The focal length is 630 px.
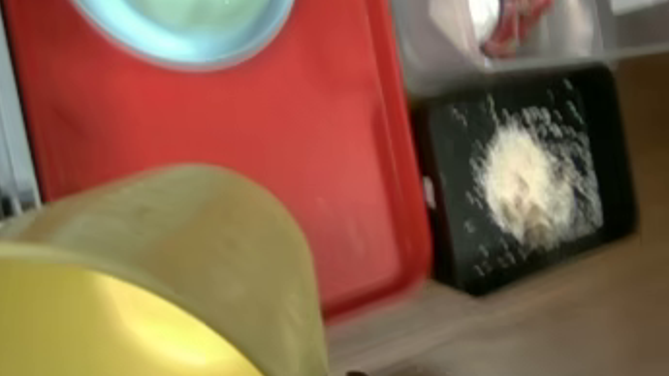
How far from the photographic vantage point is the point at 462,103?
59.9 cm

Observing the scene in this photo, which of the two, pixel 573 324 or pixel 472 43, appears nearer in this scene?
pixel 472 43

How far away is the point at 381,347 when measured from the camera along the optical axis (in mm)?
534

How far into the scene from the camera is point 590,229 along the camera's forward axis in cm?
67.6

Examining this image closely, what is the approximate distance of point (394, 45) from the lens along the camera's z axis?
1.766 feet

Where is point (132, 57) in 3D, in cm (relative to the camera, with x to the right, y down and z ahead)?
(-14.2, -9.2, 44.1)

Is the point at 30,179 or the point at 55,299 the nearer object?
the point at 55,299

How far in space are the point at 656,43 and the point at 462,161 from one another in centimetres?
24.0

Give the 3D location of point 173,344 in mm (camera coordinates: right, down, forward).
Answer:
(-39, 38, 155)

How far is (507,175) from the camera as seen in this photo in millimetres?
621

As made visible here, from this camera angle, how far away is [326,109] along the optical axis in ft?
1.710

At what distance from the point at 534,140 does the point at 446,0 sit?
0.220m

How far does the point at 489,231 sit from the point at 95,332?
1.643ft

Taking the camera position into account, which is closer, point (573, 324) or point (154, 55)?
point (154, 55)

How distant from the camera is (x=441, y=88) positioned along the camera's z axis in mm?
567

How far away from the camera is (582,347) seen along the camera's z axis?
66.6 centimetres

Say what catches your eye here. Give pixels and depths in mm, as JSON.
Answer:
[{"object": "yellow cup", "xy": [97, 336], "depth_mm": 147}]

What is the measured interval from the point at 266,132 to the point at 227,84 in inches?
1.87
